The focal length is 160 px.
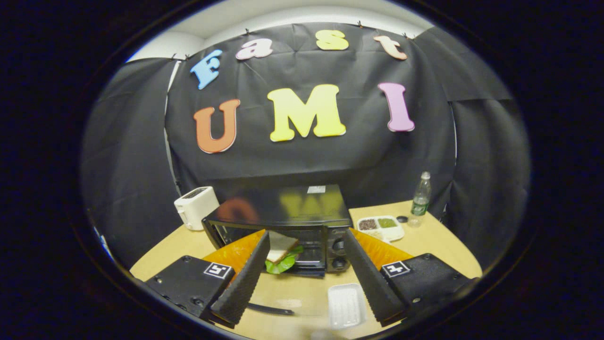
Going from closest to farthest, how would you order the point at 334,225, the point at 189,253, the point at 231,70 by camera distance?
the point at 334,225 < the point at 189,253 < the point at 231,70

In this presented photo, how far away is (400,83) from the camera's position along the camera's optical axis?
20.72 inches

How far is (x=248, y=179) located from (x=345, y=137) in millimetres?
510

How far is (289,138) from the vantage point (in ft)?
2.210

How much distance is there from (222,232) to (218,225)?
4.4cm

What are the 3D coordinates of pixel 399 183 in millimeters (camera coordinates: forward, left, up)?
(659, -485, -62)

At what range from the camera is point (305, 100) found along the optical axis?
0.628 metres

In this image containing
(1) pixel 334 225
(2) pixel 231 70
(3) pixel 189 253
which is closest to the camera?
(1) pixel 334 225

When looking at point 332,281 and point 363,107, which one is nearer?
point 332,281

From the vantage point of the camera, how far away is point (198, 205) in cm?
51.5

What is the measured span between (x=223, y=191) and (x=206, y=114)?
1.613 feet

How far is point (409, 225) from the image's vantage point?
1.381 feet

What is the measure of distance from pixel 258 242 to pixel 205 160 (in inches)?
31.23

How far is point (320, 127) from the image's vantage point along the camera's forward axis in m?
0.650

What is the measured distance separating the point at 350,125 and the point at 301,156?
0.272 m

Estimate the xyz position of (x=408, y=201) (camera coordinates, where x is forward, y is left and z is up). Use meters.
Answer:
(0.588, -0.503, -0.156)

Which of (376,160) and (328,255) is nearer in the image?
(328,255)

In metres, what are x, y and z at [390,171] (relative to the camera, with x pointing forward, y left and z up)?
(0.650, -0.422, 0.008)

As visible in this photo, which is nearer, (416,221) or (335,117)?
(416,221)

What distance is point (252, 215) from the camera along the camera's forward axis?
0.315 m

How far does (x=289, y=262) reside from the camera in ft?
1.031

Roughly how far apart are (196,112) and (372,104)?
943 mm

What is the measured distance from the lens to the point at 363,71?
54.9cm
